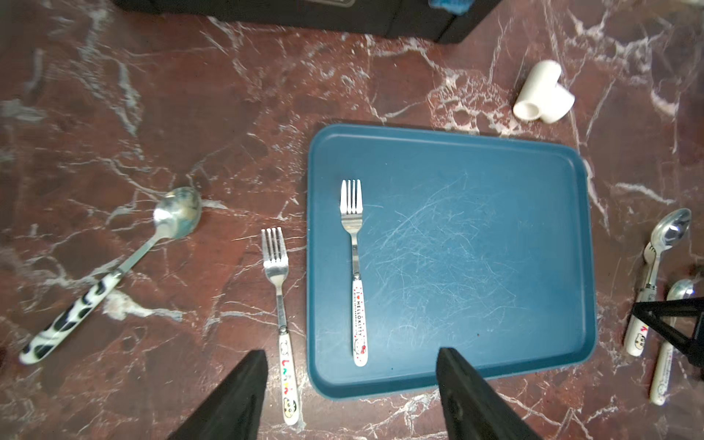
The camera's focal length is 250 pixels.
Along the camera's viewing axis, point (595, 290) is 32.9cm out.
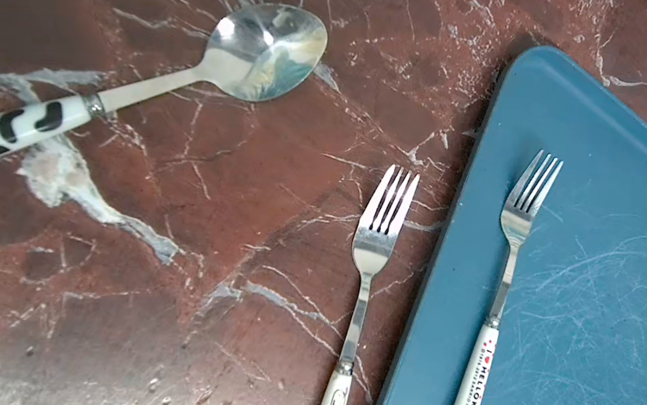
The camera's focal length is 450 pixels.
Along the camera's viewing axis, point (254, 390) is 21.9cm out.
